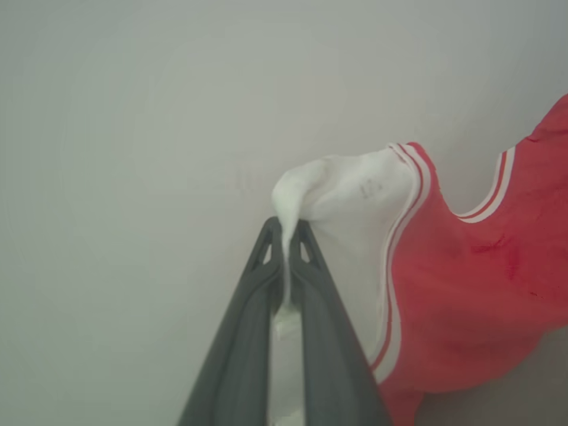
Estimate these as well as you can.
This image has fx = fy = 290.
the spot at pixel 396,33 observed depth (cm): 31.5
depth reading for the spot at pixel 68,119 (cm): 28.0
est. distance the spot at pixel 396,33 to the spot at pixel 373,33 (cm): 2.8
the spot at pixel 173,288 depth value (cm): 36.9
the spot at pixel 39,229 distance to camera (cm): 32.4
